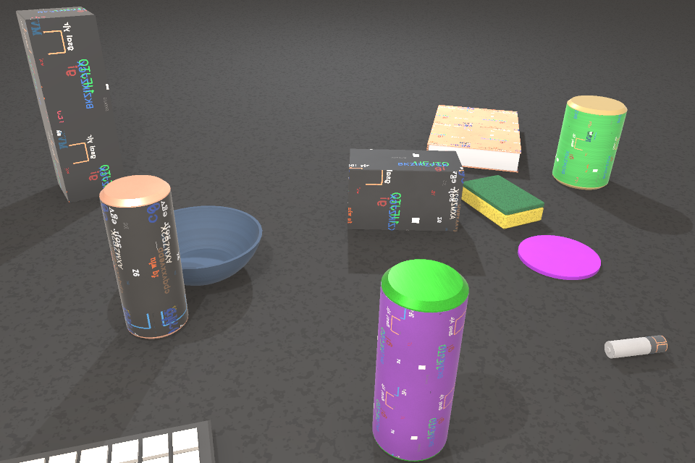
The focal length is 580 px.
The coaster located at 559,257 appears at a camera distance of 24.5 inches.
The surface at 207,223 appears at a camera distance of 24.9 inches.
The can located at 145,255 appears at a camera distance of 18.0 inches.
The book located at 478,137 appears at a camera distance of 34.2 inches.
The box located at 73,98 appears at a camera distance of 26.4 inches.
The surface at 456,390 appears at a camera distance of 17.9 inches.
The surface at 190,285 sits 21.8 inches from the camera.
The surface at 211,244 is at a depth of 24.7 inches.
